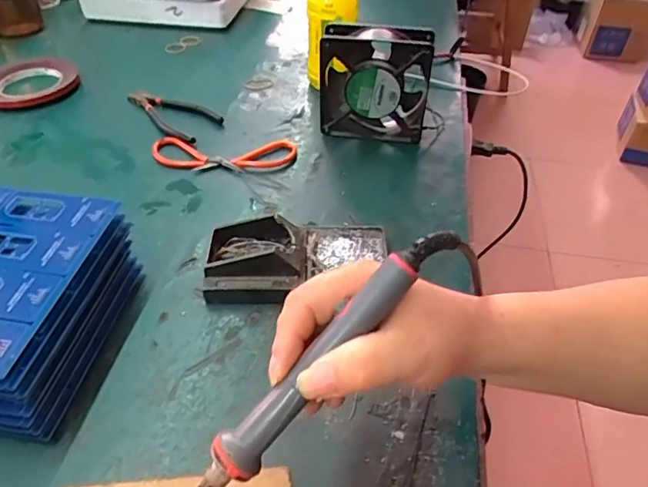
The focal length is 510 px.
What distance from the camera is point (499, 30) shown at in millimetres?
2064

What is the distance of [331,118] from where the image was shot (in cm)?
62.2

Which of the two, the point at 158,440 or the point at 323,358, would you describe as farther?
the point at 158,440

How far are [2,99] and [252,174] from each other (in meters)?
0.38

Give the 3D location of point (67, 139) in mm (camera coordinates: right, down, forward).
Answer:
(-312, -126, 618)

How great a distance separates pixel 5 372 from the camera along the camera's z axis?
31.3 cm

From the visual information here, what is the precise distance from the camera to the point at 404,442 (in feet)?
1.13

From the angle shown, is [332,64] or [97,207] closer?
[97,207]

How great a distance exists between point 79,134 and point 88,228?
27.7 cm

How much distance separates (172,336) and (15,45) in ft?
2.32

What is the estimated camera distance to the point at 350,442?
1.148 ft

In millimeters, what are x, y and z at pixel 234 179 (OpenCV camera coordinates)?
(-98, -69, 556)

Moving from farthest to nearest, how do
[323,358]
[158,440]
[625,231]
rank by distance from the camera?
[625,231] → [158,440] → [323,358]

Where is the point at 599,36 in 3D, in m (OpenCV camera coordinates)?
(1.058, -0.793, 1.950)

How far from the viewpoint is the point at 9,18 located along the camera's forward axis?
0.82m

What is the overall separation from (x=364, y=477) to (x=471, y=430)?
8.4cm

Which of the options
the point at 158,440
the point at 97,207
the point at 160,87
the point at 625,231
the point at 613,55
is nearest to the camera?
the point at 158,440

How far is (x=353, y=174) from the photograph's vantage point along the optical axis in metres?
0.56

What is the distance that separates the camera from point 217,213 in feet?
1.70

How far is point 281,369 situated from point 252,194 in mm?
314

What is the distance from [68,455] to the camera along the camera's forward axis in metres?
0.34

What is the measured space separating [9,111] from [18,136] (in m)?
0.05

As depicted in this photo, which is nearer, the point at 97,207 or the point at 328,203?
the point at 97,207
